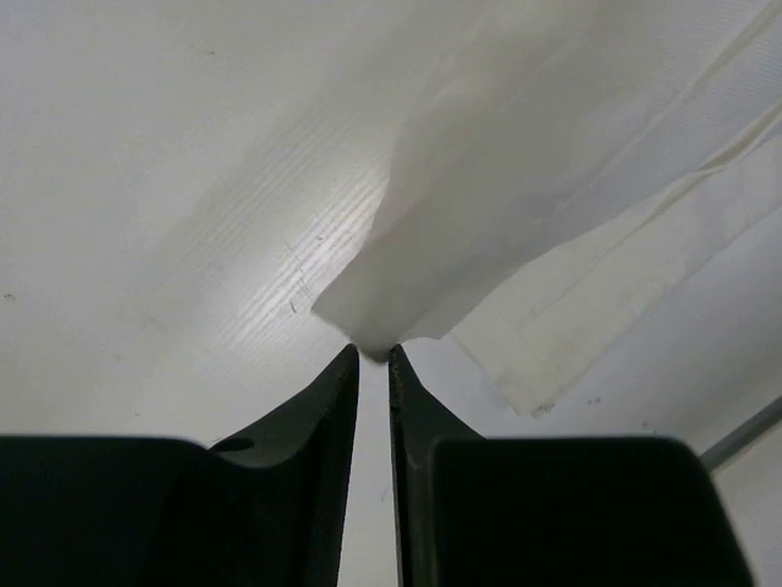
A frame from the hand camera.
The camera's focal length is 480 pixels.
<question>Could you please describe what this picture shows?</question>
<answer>A robot gripper's jaws are at the tip of a thin, pale sheet of material above a light, scuffed surface.</answer>
<question>Tell me how much farther the gripper must advance to line up with the spot near <747, 428>.</question>
<answer>6cm</answer>
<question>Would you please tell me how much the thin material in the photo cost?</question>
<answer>Can't tell from a photo.</answer>
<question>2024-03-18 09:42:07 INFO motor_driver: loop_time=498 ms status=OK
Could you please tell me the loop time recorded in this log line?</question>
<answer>The recorded loop time is 498 ms.</answer>
<question>What left-right shift would put the TCP in line with the spot near <747, 428>?</question>
<answer>25cm to the right</answer>
<question>Compute the lateral displacement of the spot near <550, 182> from the center of the fingertips.</question>
<answer>10cm to the right</answer>
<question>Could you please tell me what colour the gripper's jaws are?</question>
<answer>The gripper's jaws are black.</answer>
